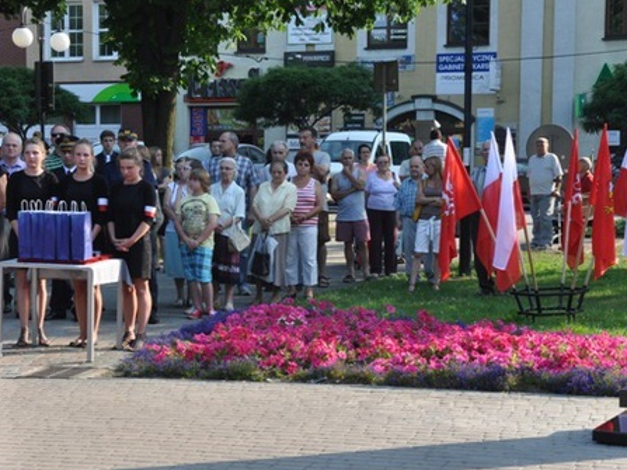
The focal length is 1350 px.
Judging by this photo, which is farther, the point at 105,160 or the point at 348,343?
the point at 105,160

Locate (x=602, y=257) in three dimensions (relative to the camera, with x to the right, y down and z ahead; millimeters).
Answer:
(2961, 231, 13883)

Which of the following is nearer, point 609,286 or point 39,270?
point 39,270

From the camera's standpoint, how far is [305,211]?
1586cm

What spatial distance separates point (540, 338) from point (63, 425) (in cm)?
442

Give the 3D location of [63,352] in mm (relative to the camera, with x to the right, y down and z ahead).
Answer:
(-2327, 1098, 12545)

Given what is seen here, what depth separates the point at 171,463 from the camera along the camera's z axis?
26.4 ft

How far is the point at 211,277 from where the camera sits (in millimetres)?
14911

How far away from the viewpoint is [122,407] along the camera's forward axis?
9.90 m

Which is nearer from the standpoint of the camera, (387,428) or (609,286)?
(387,428)

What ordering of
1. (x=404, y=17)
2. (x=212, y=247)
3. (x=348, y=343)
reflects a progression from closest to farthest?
1. (x=348, y=343)
2. (x=212, y=247)
3. (x=404, y=17)

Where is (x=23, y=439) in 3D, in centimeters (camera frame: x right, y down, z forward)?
(-189, 133, 875)

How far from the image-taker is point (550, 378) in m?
10.5

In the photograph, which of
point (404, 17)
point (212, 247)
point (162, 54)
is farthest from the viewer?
point (404, 17)

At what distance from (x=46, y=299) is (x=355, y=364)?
4.58 metres

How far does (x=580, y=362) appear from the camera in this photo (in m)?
10.9

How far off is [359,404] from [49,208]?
4173 millimetres

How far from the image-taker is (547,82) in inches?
1803

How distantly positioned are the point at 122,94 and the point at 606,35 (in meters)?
19.6

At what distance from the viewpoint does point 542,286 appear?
16380 millimetres

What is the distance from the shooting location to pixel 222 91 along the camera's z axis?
50743mm

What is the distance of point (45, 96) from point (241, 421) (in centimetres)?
1423

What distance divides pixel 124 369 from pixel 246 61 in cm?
3988
